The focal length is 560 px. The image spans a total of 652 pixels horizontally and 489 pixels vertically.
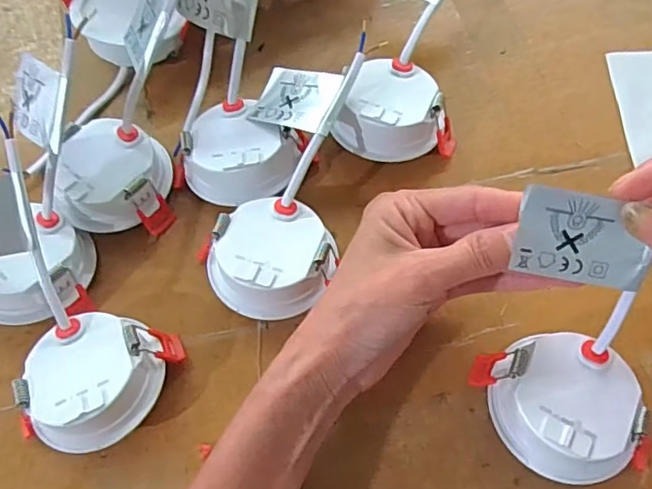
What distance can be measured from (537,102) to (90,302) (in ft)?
0.980

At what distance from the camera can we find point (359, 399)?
296 millimetres

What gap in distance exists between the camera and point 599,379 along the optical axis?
10.50 inches

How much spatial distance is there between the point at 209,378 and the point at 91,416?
0.063 m

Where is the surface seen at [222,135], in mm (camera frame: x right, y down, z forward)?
(-60, -63, 328)

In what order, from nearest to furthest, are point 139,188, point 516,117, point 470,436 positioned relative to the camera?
1. point 470,436
2. point 139,188
3. point 516,117

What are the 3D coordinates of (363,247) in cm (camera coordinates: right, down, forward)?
(1.7, 0.1, 26.1)

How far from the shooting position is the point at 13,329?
0.320 m

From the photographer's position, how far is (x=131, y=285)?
0.326m

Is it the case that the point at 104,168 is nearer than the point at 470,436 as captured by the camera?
No

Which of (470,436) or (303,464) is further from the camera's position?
(470,436)

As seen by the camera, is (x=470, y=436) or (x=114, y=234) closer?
(x=470, y=436)

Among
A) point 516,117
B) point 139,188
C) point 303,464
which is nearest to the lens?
point 303,464

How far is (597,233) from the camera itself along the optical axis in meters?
0.240

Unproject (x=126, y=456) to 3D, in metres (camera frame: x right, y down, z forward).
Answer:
(-0.104, 0.110, 0.293)

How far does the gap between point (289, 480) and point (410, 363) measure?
0.091 meters

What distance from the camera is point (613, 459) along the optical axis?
0.824 ft

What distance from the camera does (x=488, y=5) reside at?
0.394 meters

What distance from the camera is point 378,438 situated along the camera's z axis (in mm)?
290

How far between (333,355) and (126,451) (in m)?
0.132

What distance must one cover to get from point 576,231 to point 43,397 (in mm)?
261

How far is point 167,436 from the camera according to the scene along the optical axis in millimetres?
295

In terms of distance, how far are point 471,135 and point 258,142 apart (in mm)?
135
